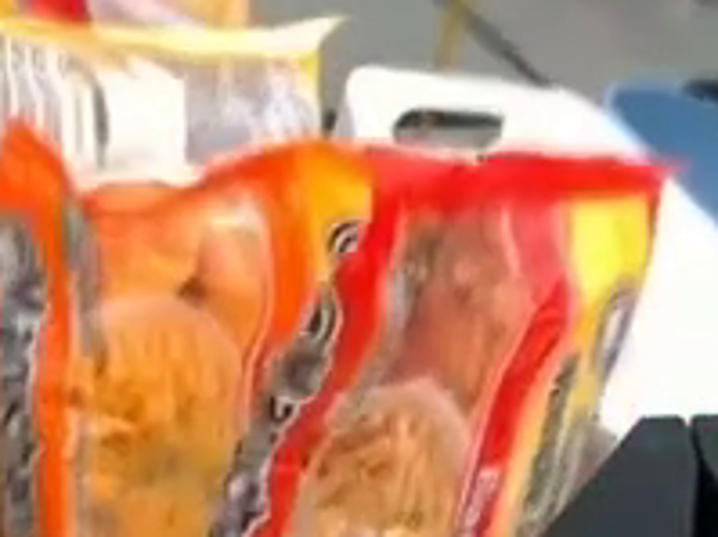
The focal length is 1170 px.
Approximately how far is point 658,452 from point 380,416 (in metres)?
0.13

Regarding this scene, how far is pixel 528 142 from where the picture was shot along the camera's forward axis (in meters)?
0.48

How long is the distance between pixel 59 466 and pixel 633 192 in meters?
0.14

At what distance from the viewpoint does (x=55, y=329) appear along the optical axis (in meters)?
0.25

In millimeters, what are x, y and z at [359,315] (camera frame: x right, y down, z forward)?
(1, 8, 204)

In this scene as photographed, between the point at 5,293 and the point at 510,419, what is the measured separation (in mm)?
106

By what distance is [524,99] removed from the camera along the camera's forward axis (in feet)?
1.56

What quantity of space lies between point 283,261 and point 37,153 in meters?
0.06

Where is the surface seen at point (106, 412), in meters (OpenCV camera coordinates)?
(-0.049, 0.029, 0.249)

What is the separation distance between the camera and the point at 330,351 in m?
0.21

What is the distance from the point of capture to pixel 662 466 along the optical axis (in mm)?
90

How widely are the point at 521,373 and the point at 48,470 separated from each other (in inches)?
3.82

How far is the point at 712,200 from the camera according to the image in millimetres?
584

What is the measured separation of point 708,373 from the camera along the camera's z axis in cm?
44.2

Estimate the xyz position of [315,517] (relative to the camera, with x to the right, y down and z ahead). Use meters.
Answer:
(-0.007, 0.047, 0.224)

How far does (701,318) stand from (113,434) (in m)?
0.27

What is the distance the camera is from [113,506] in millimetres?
253

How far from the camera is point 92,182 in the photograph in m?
0.27
